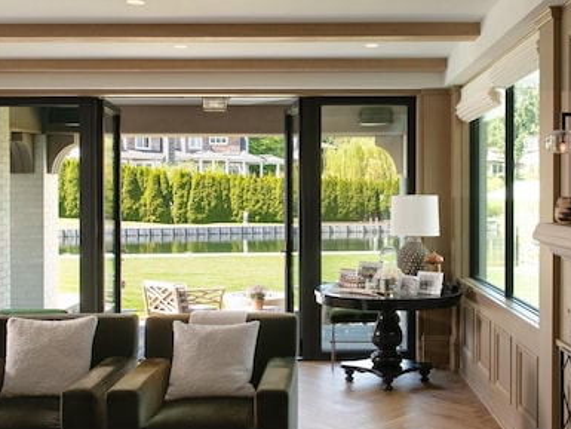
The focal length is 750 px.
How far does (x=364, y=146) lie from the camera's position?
22.6 feet

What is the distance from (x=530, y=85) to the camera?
4657 mm

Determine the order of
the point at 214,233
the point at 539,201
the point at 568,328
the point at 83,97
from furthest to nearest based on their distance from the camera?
1. the point at 214,233
2. the point at 83,97
3. the point at 539,201
4. the point at 568,328

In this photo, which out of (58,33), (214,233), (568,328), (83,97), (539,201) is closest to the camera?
(568,328)

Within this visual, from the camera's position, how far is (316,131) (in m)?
6.81

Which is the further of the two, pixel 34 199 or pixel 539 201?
pixel 34 199

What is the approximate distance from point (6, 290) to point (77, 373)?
128 inches

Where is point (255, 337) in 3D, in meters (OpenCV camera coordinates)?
(-0.16, 0.68, 4.16)

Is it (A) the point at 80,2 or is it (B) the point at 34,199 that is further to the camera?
(B) the point at 34,199

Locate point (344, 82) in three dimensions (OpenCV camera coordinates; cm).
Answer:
(52, -115, 655)

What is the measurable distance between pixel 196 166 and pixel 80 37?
24.8 feet

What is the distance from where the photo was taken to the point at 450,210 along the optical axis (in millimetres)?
6622

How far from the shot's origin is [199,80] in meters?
6.53

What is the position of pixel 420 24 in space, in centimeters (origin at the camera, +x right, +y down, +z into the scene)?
(88, -124, 494)

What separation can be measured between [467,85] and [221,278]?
24.0 feet

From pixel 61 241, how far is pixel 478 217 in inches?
146

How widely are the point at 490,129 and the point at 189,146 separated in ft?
24.3

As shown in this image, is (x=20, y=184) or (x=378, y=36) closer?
(x=378, y=36)

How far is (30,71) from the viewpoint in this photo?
21.0 ft

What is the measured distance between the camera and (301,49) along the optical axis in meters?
5.83

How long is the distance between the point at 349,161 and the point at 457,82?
3.97 ft

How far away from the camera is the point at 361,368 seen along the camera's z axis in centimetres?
609

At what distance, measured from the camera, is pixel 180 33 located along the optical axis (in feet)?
16.1
